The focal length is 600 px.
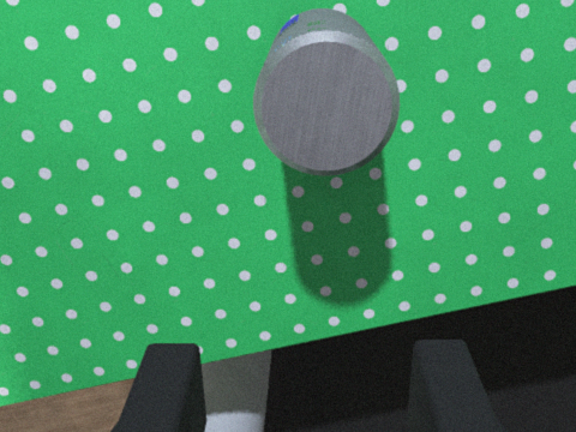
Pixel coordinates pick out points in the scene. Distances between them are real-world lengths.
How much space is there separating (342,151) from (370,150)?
0.50 inches

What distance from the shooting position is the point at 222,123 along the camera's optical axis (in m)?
0.396

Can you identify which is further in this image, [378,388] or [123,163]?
[378,388]

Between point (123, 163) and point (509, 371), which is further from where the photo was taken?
point (509, 371)

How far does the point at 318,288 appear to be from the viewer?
0.443 m

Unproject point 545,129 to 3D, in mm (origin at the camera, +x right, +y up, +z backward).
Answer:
(170, 57, -389)

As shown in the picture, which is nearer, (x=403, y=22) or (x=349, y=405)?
(x=403, y=22)

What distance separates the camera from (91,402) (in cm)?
154.1

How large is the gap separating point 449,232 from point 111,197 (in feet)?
0.779

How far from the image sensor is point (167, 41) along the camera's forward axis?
0.376m

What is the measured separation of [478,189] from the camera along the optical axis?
40.7cm

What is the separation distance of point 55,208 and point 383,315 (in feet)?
0.812

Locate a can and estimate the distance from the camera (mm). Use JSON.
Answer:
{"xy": [325, 95], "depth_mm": 263}

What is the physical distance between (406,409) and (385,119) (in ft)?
2.037

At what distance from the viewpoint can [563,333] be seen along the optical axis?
33.37 inches

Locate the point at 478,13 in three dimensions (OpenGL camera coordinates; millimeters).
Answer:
(116, 124, -362)

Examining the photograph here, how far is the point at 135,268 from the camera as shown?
0.441 m

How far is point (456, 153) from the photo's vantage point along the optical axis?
398 mm
